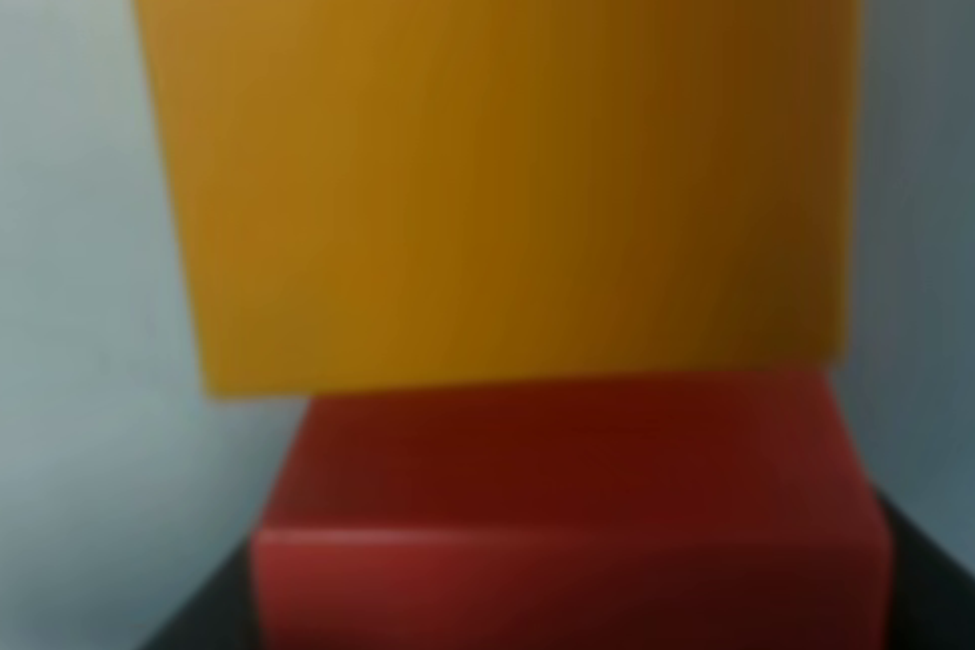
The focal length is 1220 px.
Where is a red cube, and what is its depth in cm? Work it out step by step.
Pixel: (566, 532)
Edges: (257, 531), (887, 531)
Size in pixels = 887 − 257 = 630 px
Actual size ≈ 4.4 cm
Depth = focal length × actual size / size in pixels = 1220 × 4.4 / 630 = 8.5 cm
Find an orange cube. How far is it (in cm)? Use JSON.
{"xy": [496, 51], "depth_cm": 7.2}
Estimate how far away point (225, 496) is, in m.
0.127
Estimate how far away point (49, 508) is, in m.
0.126
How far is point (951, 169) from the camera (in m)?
0.120
